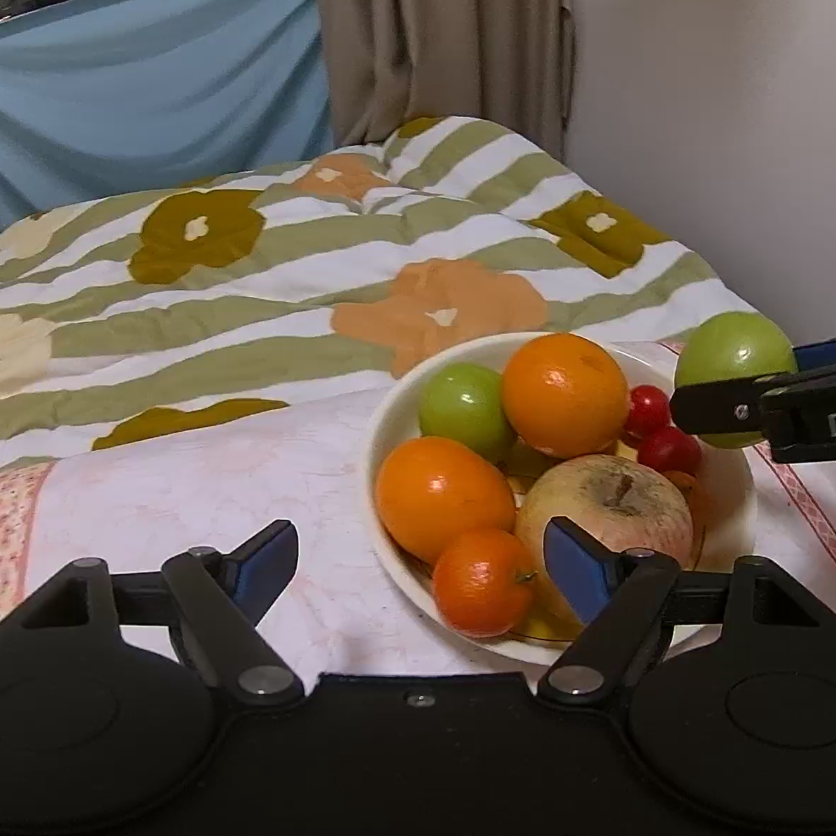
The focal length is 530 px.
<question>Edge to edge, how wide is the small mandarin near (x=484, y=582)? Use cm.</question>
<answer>Approximately 3.5 cm</answer>
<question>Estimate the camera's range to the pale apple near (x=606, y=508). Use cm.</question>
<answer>Approximately 18.3 cm</answer>
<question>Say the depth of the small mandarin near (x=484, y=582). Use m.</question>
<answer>Approximately 0.172 m</answer>
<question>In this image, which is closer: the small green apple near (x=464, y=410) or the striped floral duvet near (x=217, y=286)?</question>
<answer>The small green apple</answer>
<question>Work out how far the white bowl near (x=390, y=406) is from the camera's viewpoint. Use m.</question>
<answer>Approximately 0.271 m</answer>
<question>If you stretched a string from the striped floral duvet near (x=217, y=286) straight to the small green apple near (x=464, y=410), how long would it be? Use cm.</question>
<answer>Approximately 60.6 cm</answer>
